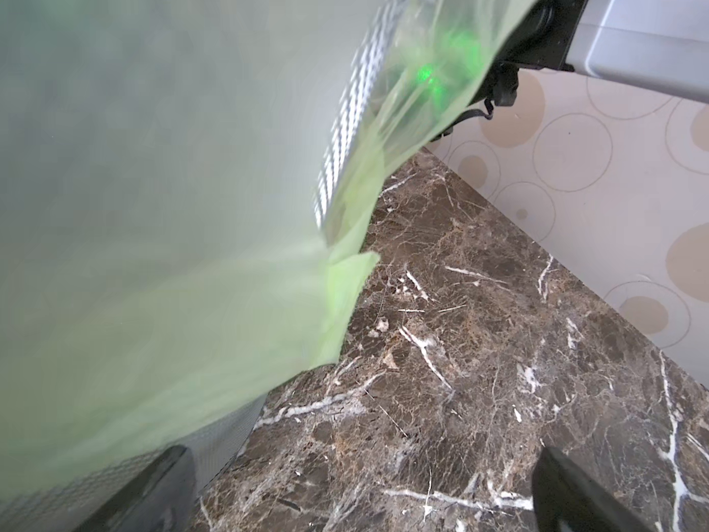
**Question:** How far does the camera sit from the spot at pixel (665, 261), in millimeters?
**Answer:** 458 millimeters.

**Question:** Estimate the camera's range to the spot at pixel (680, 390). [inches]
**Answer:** 15.5 inches.

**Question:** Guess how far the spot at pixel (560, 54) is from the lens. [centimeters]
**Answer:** 25.9 centimeters.

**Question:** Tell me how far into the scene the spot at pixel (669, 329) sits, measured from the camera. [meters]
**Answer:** 0.480 meters.

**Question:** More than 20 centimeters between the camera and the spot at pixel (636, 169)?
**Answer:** Yep.

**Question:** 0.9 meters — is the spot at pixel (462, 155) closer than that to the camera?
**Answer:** Yep.

